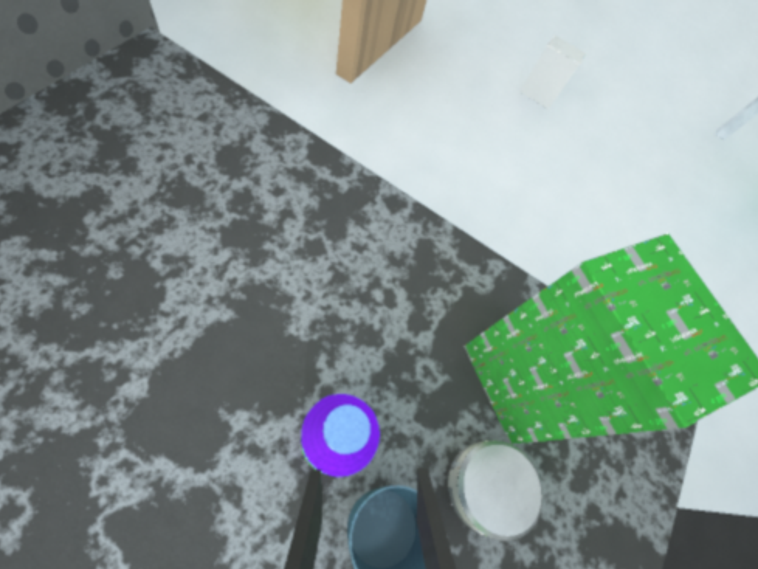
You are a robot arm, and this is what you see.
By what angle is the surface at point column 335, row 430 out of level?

0 degrees

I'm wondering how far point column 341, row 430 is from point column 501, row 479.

20 cm

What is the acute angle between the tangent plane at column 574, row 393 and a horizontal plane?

90 degrees

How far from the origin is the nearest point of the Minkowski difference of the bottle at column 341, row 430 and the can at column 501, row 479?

9 cm

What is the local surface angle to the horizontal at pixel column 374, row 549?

0 degrees

